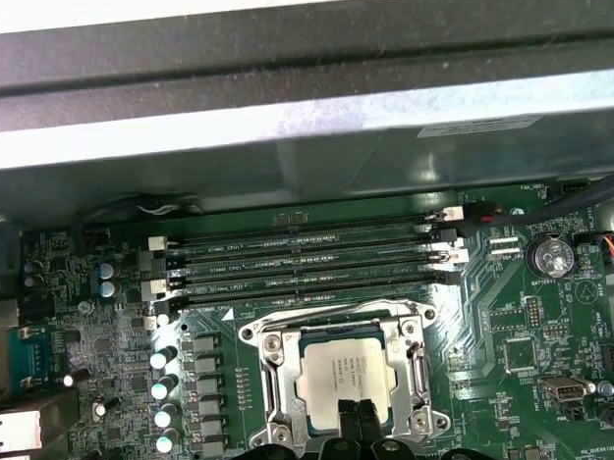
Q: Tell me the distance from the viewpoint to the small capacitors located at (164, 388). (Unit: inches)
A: I'd say 7.4 in.
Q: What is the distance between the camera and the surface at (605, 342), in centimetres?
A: The camera is 20.1 cm from the surface at (605, 342).
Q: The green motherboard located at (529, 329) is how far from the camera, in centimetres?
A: Roughly 20.1 cm.
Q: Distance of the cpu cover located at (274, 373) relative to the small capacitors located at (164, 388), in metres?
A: Straight line: 0.054 m.
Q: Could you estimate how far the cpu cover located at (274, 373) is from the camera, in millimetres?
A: Roughly 193 mm.
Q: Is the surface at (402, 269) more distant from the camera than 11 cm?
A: yes
